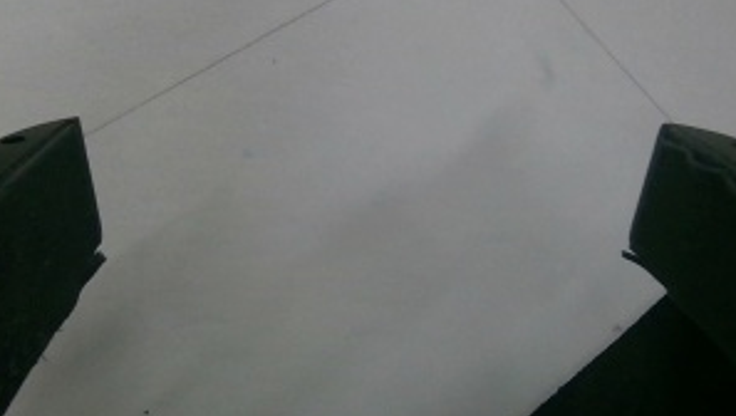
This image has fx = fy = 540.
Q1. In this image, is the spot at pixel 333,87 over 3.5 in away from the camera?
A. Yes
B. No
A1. A

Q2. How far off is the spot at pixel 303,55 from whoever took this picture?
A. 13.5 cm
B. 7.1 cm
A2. A

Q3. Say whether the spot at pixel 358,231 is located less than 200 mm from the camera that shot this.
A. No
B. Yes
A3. B

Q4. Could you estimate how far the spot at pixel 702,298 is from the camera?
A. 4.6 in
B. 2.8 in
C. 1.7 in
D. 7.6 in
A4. B

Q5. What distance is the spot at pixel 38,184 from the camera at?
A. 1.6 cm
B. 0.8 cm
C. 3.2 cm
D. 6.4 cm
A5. D

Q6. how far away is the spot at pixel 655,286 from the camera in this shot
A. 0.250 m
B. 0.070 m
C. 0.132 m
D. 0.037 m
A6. C

